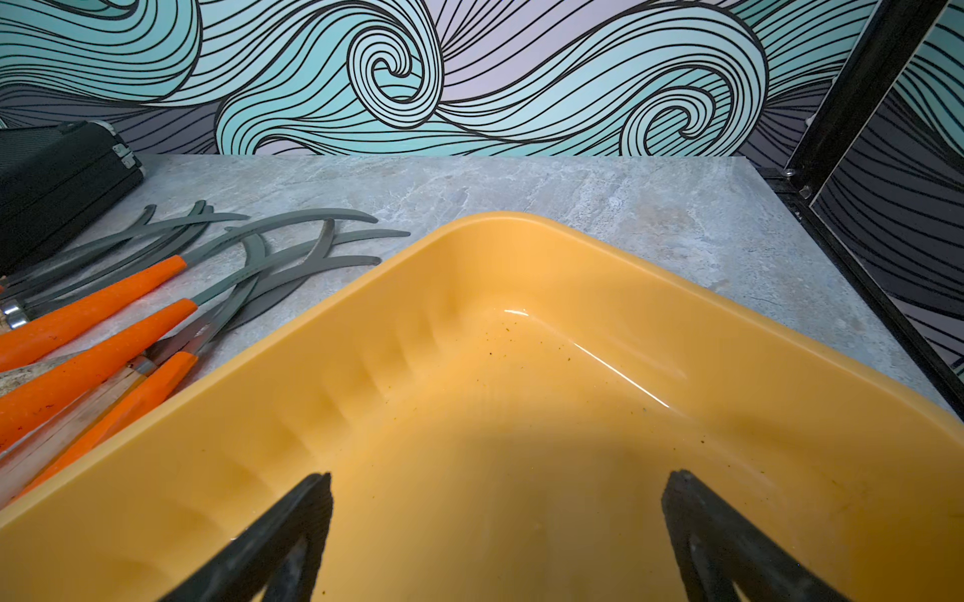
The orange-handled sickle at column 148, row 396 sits 23.9 centimetres from the gripper's fingertips.
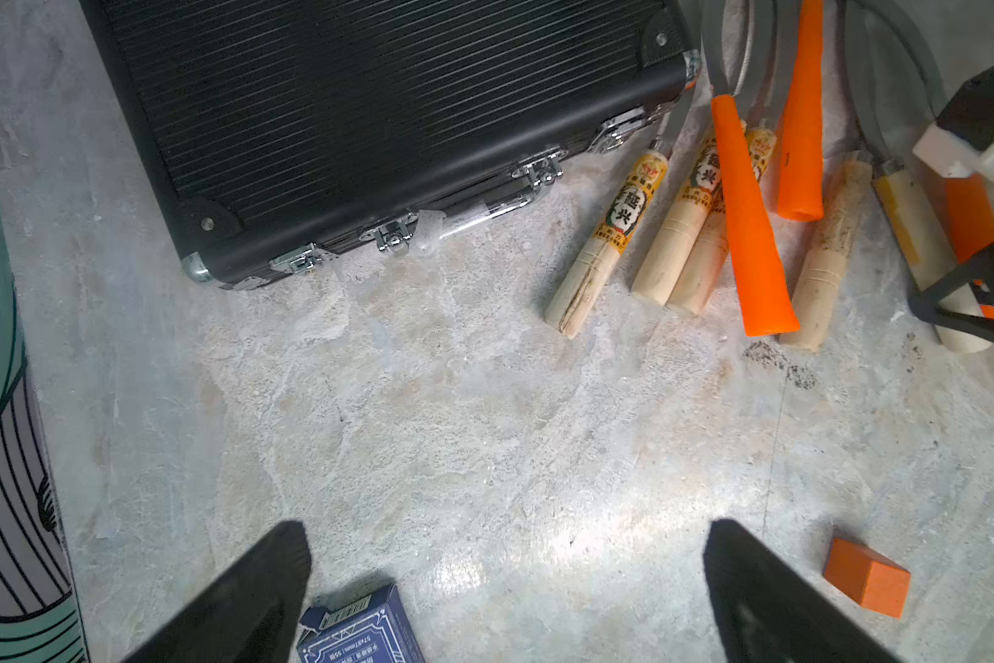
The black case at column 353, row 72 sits 21.6 centimetres from the gripper's fingertips.
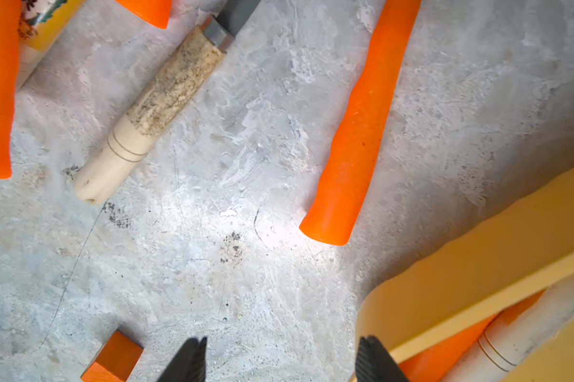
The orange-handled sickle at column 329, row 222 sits 10.5 centimetres from the gripper's fingertips.
